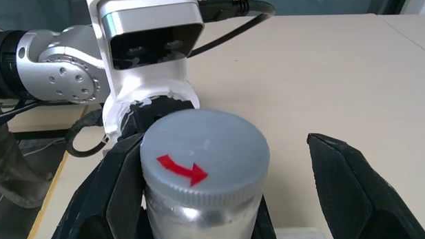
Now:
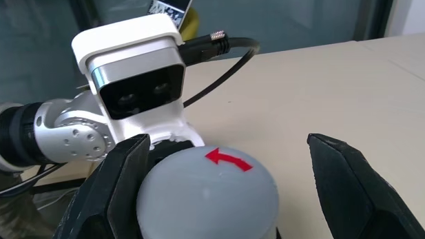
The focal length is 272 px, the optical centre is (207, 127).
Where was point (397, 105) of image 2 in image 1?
[409, 85]
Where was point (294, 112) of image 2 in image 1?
[300, 80]
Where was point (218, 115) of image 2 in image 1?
[218, 74]
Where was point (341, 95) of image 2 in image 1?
[352, 68]
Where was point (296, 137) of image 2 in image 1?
[299, 106]
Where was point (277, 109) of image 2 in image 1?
[282, 75]
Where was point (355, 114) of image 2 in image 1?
[364, 90]
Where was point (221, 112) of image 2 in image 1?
[222, 72]
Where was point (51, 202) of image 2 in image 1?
[38, 149]
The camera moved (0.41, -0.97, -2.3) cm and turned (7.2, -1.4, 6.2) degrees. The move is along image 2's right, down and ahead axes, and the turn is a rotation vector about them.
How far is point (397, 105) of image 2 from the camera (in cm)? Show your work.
Match in image 1: (409, 85)
Lens distortion: small
Without the rotation = (409, 85) rotated by (-7.2, 1.4, -6.2) degrees = (412, 97)
Disparity in x = 412 - 397 = 15 px
Pixels from centre = 412 - 207 = 205 px
Depth = (focal length * move right - pixels from centre * move ahead) / disparity = (272 * 0.41 - 205 * (-2.3)) / 15 = (111.52 - (-471.5)) / 15 = 583.02 / 15 = 38.9 cm
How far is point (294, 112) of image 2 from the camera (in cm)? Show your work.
Match in image 1: (300, 80)
Lens distortion: small
Without the rotation = (300, 80) rotated by (-7.2, 1.4, -6.2) degrees = (302, 104)
Disparity in x = 302 - 294 = 8 px, too small to triangulate
Depth ≈ 41.3 cm
